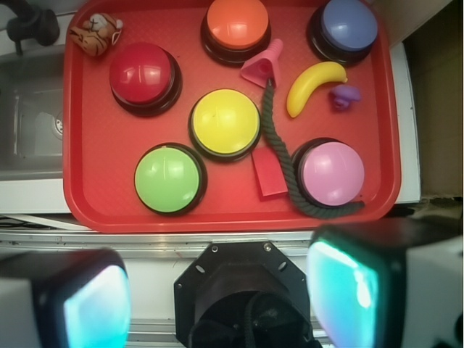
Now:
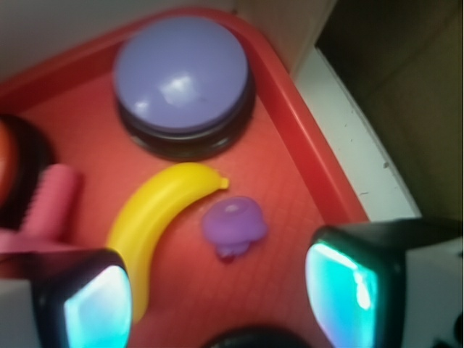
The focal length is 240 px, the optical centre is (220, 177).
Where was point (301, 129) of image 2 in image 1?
[384, 71]
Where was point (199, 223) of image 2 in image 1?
[324, 93]
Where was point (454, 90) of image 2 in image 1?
[453, 83]
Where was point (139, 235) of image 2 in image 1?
[311, 81]
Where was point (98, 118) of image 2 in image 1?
[293, 27]
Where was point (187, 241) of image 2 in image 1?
[317, 97]
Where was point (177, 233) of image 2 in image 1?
[314, 93]
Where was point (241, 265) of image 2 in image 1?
[336, 117]
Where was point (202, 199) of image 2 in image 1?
[329, 84]
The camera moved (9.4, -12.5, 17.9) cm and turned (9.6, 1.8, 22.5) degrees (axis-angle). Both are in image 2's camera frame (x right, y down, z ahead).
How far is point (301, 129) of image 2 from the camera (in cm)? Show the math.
Match in image 1: (384, 71)
Lens distortion: too large to triangulate
Estimated depth ≈ 13.7 cm
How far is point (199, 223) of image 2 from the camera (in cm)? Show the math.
Match in image 1: (324, 93)
Lens distortion: small
Without the rotation = (324, 93) rotated by (-9.6, -1.8, -22.5) degrees = (280, 106)
Parallax in y = 106 - 223 = -117 px
Pixels from centre = 106 - 177 = -71 px
Depth = (focal length * move down - pixels from centre * move ahead) / parallax = (240 * (-12.5) - (-71) * 17.9) / (-117) = (-3000 - (-1270.9)) / (-117) = -1729.1 / (-117) = 14.8 cm
